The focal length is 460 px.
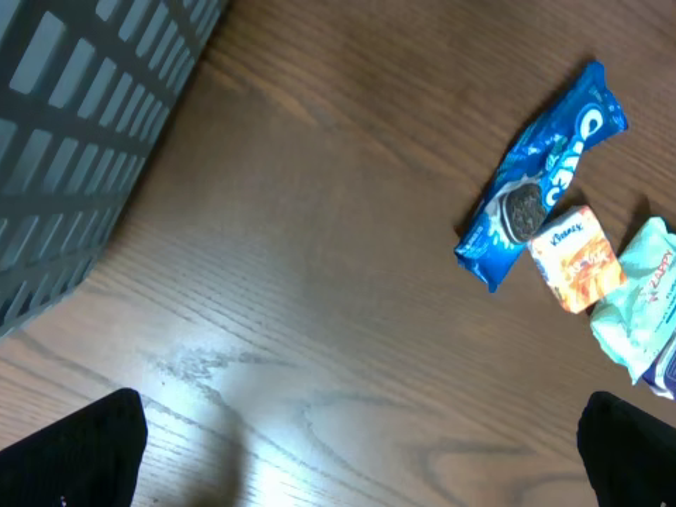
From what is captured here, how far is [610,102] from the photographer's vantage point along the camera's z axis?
1.113 ft

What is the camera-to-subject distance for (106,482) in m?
0.088

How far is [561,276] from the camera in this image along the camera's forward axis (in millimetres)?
350

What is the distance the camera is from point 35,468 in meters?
0.070

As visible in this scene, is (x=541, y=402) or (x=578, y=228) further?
(x=541, y=402)

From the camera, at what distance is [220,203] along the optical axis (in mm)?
358

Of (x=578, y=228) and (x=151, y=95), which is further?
(x=578, y=228)

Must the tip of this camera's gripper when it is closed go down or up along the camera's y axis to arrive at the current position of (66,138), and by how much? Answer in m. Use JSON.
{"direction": "up", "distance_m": 0.082}

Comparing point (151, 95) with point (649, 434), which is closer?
point (649, 434)

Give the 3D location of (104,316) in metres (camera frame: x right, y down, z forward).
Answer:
(-0.180, 0.048, 0.361)

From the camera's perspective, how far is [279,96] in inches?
13.92

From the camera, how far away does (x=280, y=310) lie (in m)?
0.370

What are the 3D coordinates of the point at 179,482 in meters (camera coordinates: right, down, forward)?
(-0.129, 0.187, 0.376)

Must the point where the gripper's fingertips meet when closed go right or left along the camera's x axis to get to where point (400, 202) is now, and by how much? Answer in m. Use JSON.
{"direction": "right", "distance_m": 0.047}

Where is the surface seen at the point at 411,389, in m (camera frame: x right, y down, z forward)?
(0.063, 0.115, 0.384)

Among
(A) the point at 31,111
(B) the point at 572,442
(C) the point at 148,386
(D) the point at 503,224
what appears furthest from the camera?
(B) the point at 572,442

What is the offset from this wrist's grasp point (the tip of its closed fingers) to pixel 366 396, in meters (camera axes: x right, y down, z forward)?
(0.021, 0.086, 0.287)

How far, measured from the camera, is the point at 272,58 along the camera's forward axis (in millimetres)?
350

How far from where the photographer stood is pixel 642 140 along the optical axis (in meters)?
0.375

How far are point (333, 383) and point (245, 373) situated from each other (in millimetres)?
71

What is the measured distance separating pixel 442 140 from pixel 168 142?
21.3 centimetres

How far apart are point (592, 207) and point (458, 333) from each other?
157 millimetres

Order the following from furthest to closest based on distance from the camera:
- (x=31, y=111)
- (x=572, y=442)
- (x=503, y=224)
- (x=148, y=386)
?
(x=572, y=442)
(x=148, y=386)
(x=503, y=224)
(x=31, y=111)

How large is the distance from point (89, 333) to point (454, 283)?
29.2 cm

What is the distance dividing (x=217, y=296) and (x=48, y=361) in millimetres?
138

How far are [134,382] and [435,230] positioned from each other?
269mm

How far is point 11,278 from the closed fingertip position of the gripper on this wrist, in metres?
0.194
